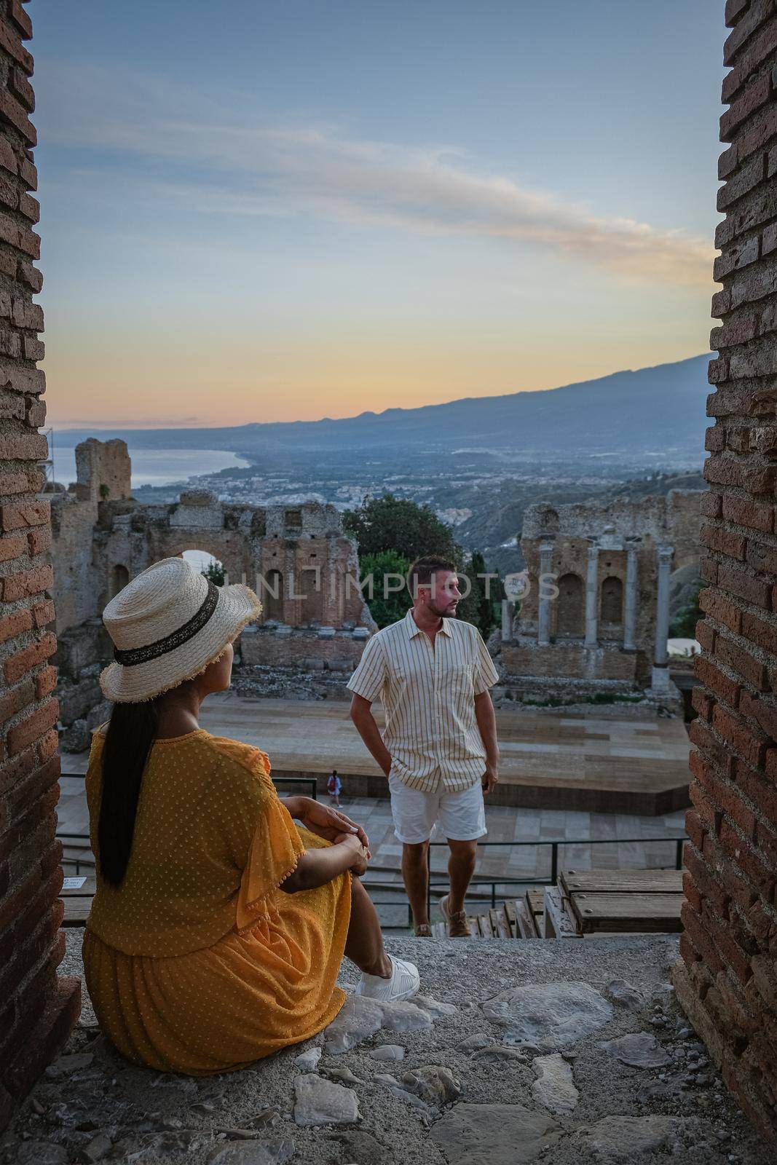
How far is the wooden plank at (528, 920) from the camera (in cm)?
677.7
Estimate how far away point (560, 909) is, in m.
5.72
